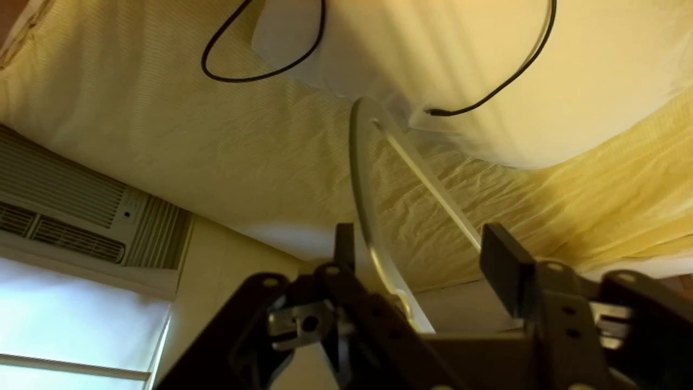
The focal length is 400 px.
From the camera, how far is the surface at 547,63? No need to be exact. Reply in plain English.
Along the camera's viewing axis, the surface at 547,63 is 0.47 metres out.

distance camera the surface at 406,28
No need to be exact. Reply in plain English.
Along the camera's viewing axis, the surface at 406,28 is 0.45 metres out.

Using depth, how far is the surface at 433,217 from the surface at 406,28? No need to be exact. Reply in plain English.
The actual distance between the surface at 433,217 and the surface at 406,28 is close to 0.90 metres.

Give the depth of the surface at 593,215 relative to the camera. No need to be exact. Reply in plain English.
The camera sees the surface at 593,215 at a depth of 1.21 metres.

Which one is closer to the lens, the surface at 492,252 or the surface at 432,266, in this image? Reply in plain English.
Of the surface at 432,266 and the surface at 492,252, the one nearer the lens is the surface at 492,252.

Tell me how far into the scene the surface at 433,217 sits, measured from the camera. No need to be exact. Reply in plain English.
In camera coordinates, the surface at 433,217 has a depth of 1.29 metres.

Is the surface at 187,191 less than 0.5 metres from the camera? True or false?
false

